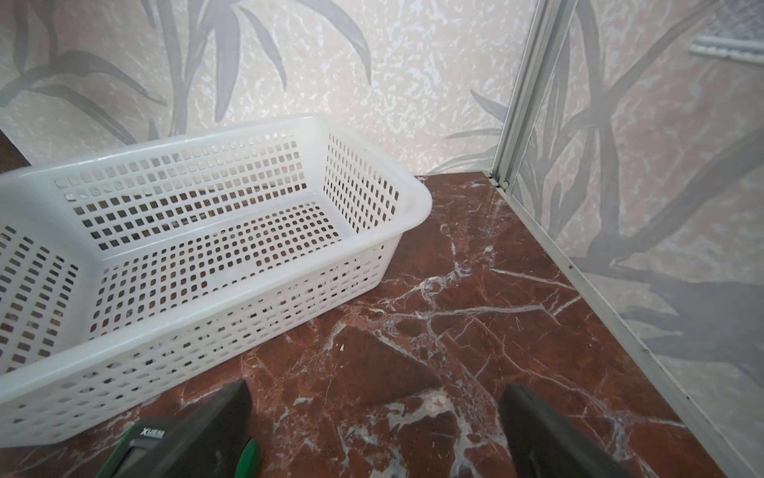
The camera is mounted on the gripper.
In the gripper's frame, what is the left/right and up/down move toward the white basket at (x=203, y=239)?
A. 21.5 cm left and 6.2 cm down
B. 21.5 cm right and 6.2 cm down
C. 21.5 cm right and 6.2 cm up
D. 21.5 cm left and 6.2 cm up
A.
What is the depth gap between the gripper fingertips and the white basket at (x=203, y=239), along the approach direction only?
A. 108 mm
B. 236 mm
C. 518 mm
B.
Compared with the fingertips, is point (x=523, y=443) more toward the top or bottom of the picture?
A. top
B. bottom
B.
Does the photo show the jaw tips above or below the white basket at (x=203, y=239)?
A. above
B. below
B.
